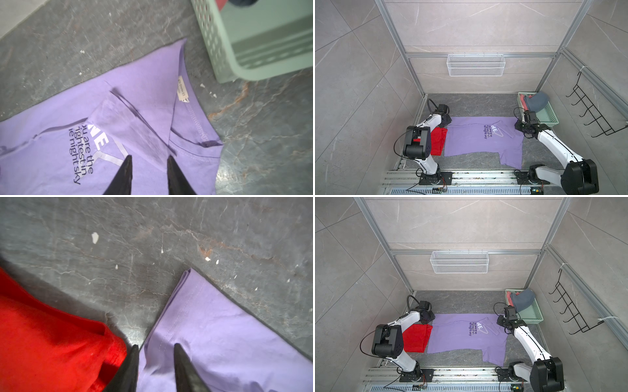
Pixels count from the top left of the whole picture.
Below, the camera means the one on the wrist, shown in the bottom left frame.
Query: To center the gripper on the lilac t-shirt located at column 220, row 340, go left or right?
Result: right
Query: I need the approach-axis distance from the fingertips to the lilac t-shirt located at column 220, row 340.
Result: around 4.2cm
